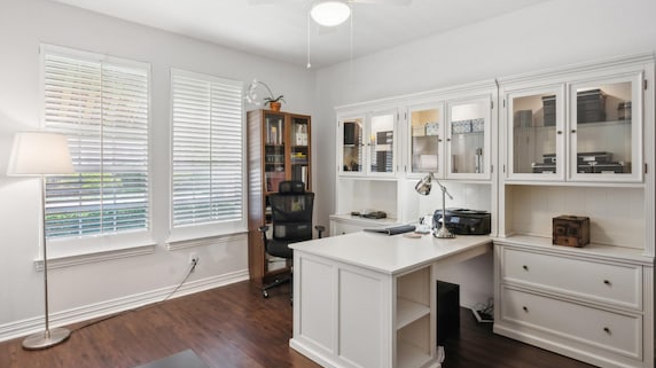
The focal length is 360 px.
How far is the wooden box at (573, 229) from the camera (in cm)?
274.0
